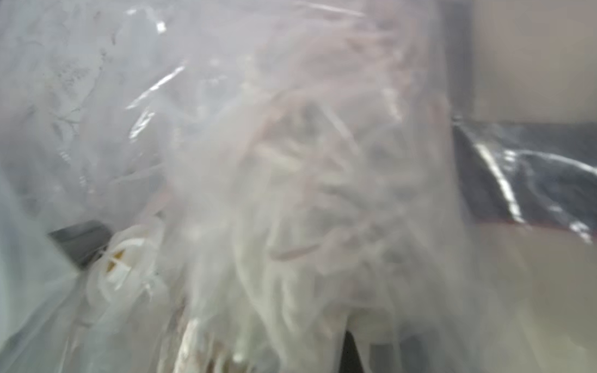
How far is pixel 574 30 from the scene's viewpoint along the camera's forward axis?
0.527ft

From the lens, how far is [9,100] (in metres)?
0.473

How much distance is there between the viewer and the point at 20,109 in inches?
17.85

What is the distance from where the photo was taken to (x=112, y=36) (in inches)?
16.13

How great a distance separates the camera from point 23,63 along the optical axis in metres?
0.493

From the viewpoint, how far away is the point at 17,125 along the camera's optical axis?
443 mm

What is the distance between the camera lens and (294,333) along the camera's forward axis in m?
0.141

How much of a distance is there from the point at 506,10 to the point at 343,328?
0.168 meters

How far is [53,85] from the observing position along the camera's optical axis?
1.431ft

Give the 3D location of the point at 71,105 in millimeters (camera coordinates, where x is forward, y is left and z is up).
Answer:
(405, 246, 84)

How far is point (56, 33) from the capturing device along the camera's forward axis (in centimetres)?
47.7

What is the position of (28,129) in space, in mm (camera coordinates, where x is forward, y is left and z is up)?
(431, 306, 63)

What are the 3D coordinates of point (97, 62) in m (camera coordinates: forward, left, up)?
(0.409, 0.223, 0.130)
